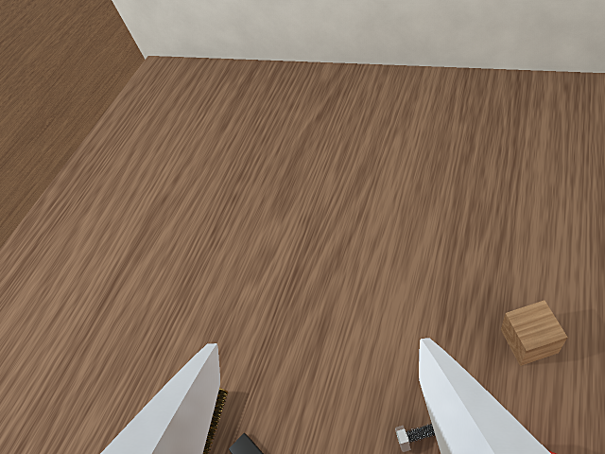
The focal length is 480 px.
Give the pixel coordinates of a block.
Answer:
(533,332)

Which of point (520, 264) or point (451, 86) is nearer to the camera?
point (520, 264)

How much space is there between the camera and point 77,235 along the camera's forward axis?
26.58 inches

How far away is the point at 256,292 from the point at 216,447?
16.7 cm

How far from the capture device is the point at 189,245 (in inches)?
24.44

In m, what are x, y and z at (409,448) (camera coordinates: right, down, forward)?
(0.095, 0.195, 0.418)

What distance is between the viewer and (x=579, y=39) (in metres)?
0.61

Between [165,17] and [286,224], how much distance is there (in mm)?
457

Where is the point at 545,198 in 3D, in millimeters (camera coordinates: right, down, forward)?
(284, -34, 545)

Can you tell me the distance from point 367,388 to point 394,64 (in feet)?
1.64

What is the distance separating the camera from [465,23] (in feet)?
2.12

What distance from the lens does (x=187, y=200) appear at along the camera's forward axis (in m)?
0.67

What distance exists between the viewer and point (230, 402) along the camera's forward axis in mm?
490

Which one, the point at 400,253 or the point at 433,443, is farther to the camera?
the point at 400,253

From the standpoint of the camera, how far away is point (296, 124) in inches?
27.95

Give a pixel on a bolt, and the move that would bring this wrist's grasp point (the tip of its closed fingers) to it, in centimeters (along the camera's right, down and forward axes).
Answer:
[413, 435], offset (9.3, 14.0, 26.0)

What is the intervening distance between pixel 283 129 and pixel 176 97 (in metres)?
0.22

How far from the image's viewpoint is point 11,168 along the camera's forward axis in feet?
7.10
